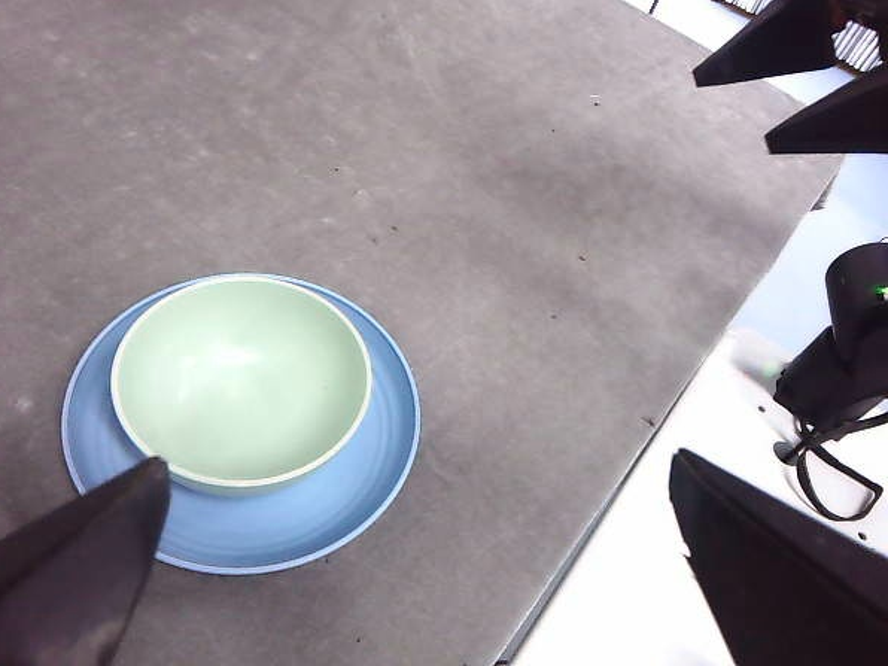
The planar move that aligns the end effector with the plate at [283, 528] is 78 mm left and 173 mm down.
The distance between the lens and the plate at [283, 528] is 374 mm.
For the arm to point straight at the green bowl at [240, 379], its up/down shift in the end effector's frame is 119 mm down.
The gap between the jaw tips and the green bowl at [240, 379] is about 325 mm.
